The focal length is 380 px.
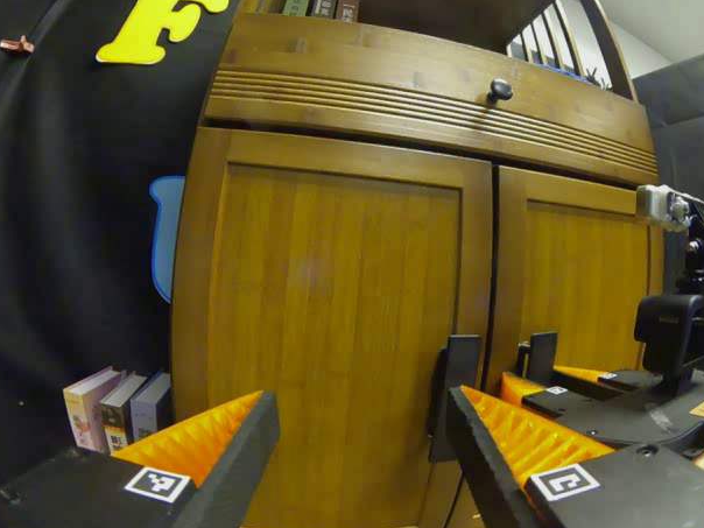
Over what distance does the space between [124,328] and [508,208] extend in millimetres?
707

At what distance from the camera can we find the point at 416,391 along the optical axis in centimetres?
32.9

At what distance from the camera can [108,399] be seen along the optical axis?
383 mm

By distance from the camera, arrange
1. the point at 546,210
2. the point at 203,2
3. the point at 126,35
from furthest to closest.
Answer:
the point at 203,2 > the point at 126,35 > the point at 546,210

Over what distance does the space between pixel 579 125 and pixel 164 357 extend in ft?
2.696

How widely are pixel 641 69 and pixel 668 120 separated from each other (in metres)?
1.183

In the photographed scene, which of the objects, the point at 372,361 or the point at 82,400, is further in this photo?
the point at 82,400

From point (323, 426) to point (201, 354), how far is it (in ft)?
0.431

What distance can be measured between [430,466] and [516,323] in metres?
0.194

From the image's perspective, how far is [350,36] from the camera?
0.319 m

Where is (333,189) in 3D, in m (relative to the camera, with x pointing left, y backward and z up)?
(0.016, -0.313, 0.072)

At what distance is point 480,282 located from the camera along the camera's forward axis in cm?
33.6

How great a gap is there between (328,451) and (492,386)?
175 millimetres

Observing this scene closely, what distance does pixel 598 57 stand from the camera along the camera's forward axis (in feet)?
4.010

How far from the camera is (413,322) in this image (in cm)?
32.8

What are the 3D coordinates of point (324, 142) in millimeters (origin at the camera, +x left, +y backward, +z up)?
(24, -308, 119)

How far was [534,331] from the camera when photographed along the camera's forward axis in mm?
349

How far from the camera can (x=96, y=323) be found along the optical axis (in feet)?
2.020

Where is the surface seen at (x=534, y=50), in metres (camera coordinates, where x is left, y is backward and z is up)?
(-0.462, -0.704, 0.589)

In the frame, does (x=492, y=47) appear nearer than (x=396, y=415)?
No

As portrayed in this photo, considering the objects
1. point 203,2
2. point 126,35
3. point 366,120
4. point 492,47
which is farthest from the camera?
point 492,47

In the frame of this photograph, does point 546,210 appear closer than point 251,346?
No

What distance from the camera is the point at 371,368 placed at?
322 mm
